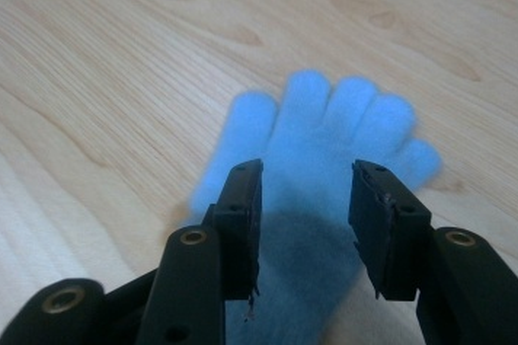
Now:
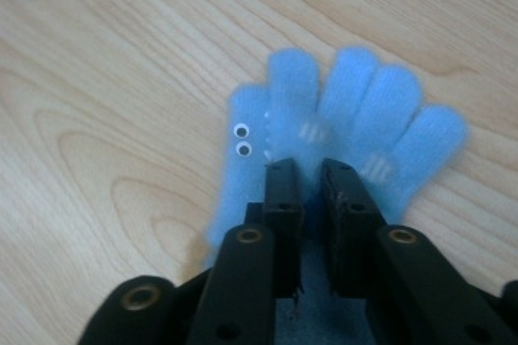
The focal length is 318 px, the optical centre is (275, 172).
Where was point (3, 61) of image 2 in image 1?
out of view
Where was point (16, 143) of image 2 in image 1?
out of view
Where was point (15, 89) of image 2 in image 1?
out of view
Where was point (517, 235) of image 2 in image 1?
out of view
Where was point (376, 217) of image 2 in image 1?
on the gripper
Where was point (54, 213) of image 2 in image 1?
out of view
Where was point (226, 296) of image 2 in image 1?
on the gripper
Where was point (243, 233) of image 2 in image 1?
on the gripper
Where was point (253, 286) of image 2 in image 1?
on the gripper
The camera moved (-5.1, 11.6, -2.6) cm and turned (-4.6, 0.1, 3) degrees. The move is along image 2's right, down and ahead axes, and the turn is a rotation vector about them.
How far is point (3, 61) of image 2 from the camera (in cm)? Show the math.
In image 1: out of view, so can't triangulate
Estimated depth ≈ 13.1 cm
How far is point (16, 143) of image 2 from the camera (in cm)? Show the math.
In image 1: out of view, so can't triangulate
Estimated depth ≈ 12.0 cm
